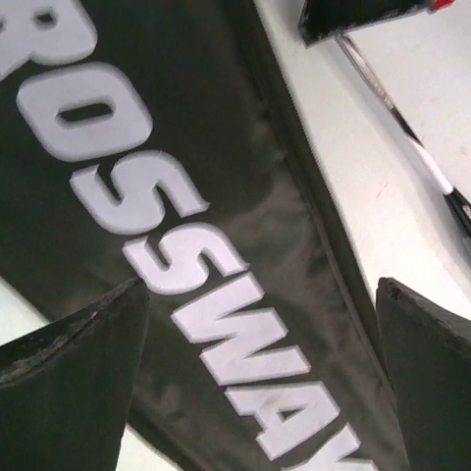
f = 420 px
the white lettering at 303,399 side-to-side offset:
right: 24 mm
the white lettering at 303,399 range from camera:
253 mm
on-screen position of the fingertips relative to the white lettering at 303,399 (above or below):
above
